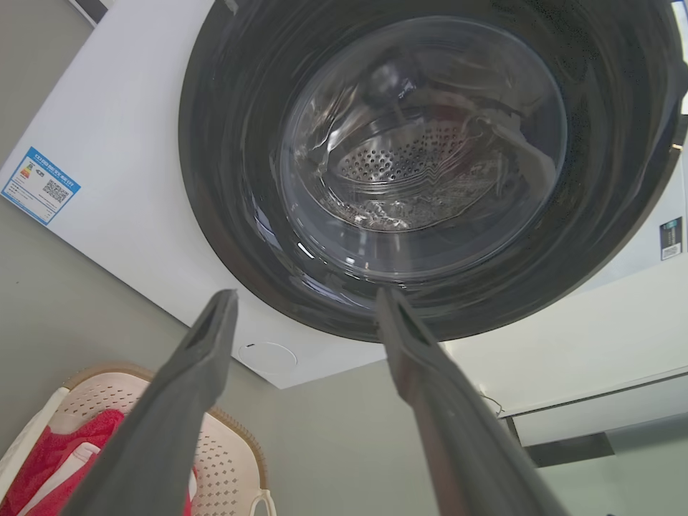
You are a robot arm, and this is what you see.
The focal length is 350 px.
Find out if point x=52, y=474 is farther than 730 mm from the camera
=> No.
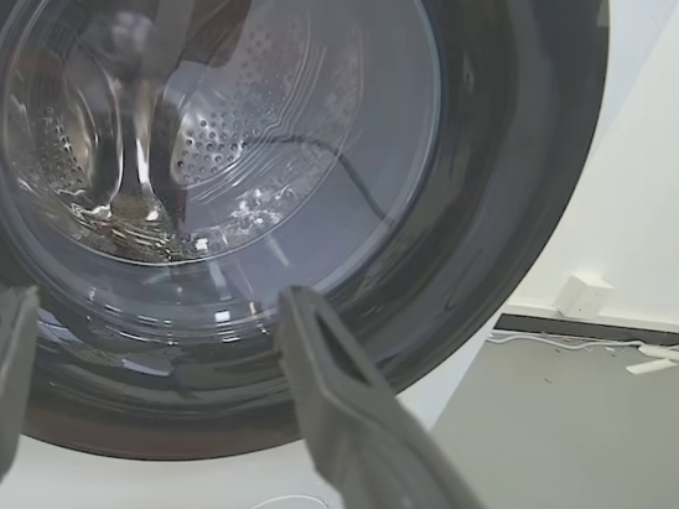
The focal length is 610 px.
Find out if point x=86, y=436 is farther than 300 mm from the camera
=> Yes.
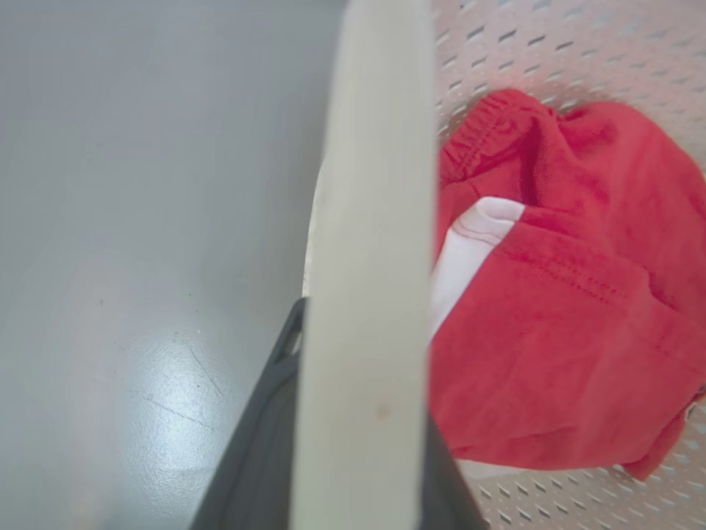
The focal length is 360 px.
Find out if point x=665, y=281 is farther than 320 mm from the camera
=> No.
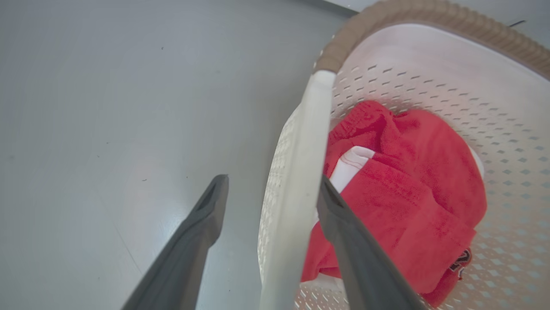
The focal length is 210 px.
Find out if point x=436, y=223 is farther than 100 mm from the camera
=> Yes.
